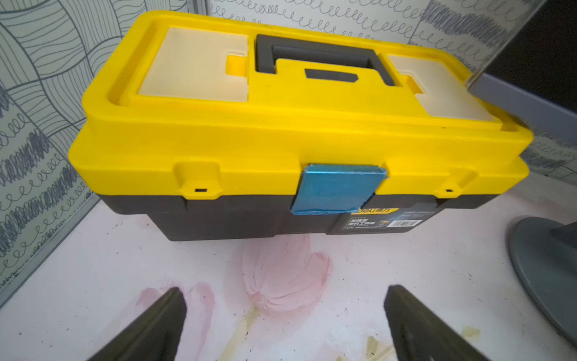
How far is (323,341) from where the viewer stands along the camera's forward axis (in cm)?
22.5

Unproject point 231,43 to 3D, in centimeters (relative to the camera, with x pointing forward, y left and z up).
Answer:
(18.6, 5.0, 11.3)

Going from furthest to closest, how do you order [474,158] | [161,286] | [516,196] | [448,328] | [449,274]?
[516,196], [449,274], [161,286], [474,158], [448,328]

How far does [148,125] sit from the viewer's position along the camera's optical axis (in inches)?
4.69

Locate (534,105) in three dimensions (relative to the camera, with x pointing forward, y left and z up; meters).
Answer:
(0.161, -0.184, 0.052)

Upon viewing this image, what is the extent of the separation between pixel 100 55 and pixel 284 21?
0.988ft

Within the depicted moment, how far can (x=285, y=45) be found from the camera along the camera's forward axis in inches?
7.96

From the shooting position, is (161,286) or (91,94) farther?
(161,286)

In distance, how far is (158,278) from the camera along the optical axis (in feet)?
0.77

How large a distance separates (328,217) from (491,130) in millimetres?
161

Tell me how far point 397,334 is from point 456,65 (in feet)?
0.87

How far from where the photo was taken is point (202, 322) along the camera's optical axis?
0.22 meters

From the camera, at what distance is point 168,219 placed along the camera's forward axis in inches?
7.94

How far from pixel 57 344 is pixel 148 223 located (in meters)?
0.12

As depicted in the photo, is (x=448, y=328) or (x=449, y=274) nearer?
(x=448, y=328)

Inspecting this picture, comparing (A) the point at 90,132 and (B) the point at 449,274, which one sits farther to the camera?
(B) the point at 449,274

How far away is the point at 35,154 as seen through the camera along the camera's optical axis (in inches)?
9.27

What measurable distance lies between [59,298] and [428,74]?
0.43 meters

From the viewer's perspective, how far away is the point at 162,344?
0.08 meters

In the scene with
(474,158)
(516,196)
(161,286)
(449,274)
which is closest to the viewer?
(474,158)

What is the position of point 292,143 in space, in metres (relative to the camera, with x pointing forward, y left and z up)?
(0.139, -0.002, 0.023)

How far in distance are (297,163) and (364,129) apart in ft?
0.16

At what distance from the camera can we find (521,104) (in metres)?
0.16
